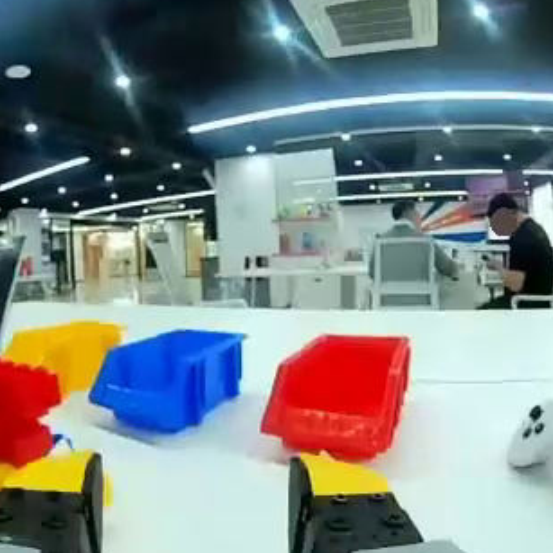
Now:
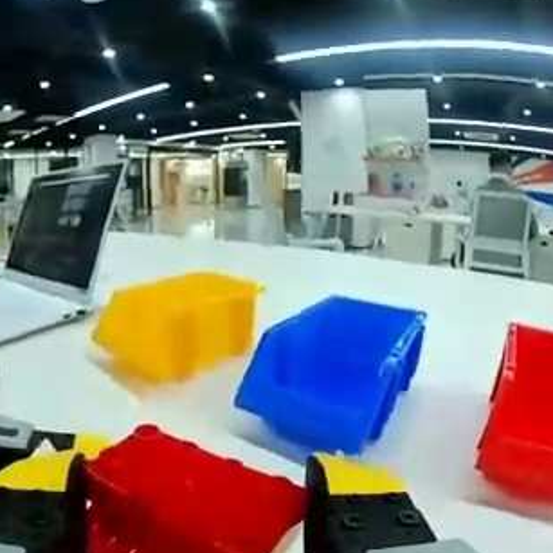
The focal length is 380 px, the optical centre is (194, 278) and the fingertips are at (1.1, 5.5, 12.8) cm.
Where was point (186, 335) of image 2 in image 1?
[63, 361]
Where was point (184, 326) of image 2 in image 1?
[61, 355]
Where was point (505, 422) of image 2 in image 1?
[293, 399]
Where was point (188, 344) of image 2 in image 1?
[65, 368]
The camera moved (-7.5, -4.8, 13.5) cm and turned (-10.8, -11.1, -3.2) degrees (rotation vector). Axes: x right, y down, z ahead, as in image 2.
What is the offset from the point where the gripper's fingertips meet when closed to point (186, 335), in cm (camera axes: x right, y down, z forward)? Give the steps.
Same point in image 1: (63, 361)
Lens distortion: too large to triangulate
Depth by eye ≈ 38.9 cm
Right of the camera ≈ -0.8 cm
Down from the camera ≈ 6.0 cm
From the fingertips = (right, down, depth) − fingertips = (-0.8, 6.0, 38.9) − (1.1, 5.5, 12.8) = (-1.9, 0.5, 26.1) cm
Would the fingertips close on that exact spot? no
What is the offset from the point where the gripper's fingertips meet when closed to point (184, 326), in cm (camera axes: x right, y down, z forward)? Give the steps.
Same point in image 1: (61, 355)
Lens distortion: too large to triangulate
Depth by eye ≈ 38.5 cm
Right of the camera = (x − centre x) × depth / focal length = (184 − 194) × 38.5 / 380 = -1.0 cm
Down from the camera = (y − centre y) × depth / focal length = (326 − 278) × 38.5 / 380 = 4.9 cm
From the fingertips = (right, down, depth) − fingertips = (-1.0, 4.9, 38.5) − (1.1, 5.5, 12.8) = (-2.1, -0.6, 25.7) cm
Would the fingertips close on that exact spot? no
